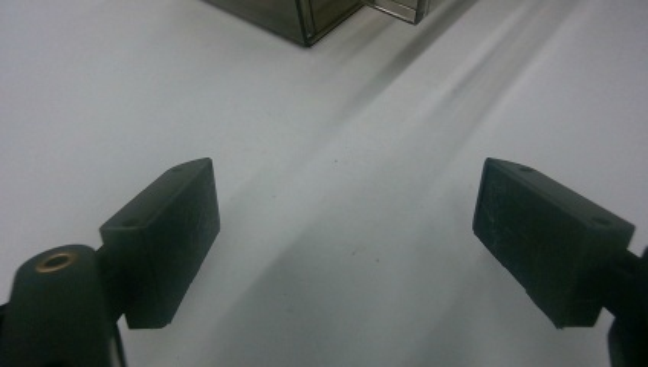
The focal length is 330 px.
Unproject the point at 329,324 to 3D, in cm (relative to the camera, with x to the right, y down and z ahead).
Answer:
(0.2, 4.3, 10.2)

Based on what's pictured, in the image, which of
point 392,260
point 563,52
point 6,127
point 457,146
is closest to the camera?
point 392,260

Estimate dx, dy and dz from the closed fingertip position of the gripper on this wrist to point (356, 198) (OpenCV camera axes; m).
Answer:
(0.002, 0.003, 0.014)

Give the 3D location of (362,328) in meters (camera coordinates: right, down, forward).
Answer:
(0.012, 0.044, 0.100)

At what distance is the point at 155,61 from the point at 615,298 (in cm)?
22.3

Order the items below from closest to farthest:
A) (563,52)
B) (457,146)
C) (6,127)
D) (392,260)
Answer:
(392,260) → (457,146) → (563,52) → (6,127)

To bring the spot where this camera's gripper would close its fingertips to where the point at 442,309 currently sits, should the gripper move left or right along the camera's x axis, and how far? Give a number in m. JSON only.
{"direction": "right", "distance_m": 0.026}

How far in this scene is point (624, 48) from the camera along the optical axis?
5.92 inches

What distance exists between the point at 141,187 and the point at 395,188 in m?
0.107

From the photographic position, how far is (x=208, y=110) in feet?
0.536

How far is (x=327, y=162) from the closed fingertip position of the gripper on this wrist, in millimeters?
28

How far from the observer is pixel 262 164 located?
0.141 m

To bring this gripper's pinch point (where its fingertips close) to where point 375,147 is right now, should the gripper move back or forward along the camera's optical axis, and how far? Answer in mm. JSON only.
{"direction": "forward", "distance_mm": 26}

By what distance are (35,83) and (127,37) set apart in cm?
5.9

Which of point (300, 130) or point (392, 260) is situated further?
point (300, 130)

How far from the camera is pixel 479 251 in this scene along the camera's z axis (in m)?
0.108

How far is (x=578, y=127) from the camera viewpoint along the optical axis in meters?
0.130

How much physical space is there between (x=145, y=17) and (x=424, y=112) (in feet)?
0.660

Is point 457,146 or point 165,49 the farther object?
point 165,49

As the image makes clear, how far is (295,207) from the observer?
12.7 cm

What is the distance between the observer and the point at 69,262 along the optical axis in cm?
6.3

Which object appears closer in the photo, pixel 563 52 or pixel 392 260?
pixel 392 260

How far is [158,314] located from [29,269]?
0.025 meters

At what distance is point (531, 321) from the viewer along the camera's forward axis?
9.5 cm

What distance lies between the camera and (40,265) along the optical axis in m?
0.063

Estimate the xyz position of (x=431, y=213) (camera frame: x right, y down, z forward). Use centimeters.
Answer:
(3.8, 1.1, 11.8)
